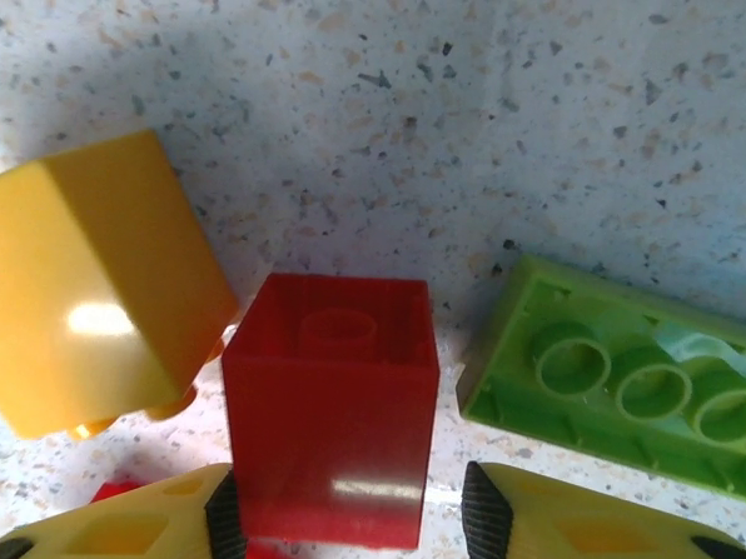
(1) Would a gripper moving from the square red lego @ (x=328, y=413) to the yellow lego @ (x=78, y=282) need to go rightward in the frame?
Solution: No
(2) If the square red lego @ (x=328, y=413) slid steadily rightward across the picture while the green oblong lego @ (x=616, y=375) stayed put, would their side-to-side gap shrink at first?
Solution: Yes
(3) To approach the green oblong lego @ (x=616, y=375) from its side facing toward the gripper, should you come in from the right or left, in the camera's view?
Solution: Left
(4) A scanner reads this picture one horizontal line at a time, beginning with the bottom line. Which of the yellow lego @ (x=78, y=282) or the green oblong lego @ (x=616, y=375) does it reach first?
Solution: The green oblong lego
